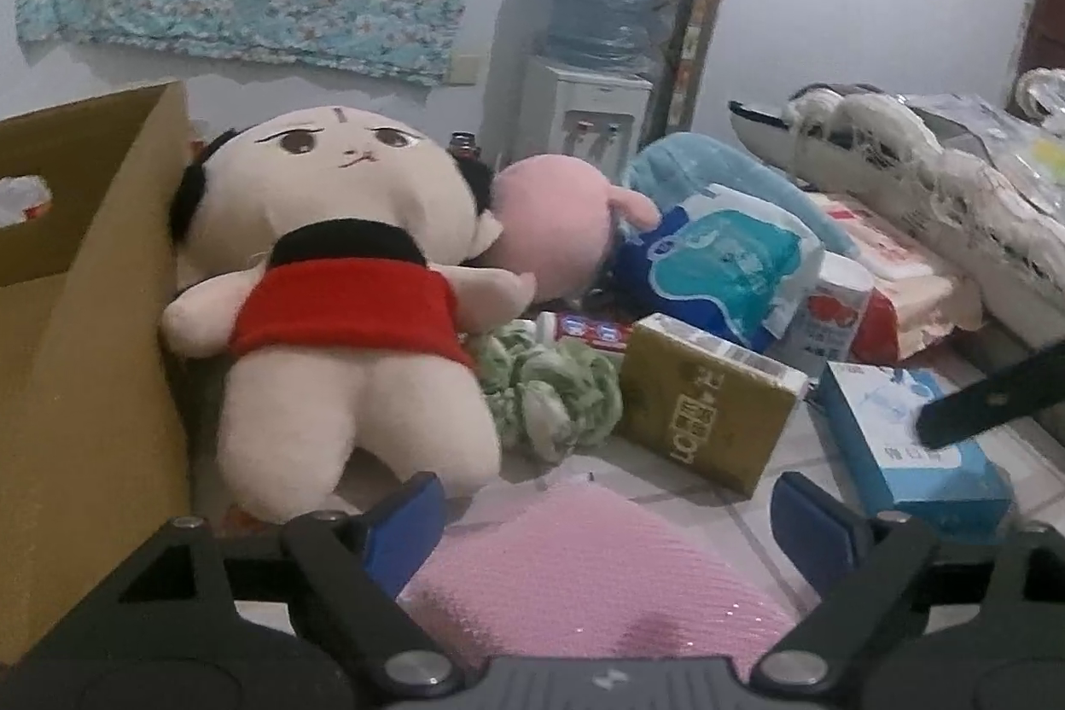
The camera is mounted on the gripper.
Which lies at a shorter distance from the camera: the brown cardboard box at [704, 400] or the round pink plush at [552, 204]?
The brown cardboard box.
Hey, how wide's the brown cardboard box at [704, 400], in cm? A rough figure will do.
7 cm.
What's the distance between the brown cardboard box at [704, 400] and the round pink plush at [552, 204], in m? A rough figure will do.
0.14 m.
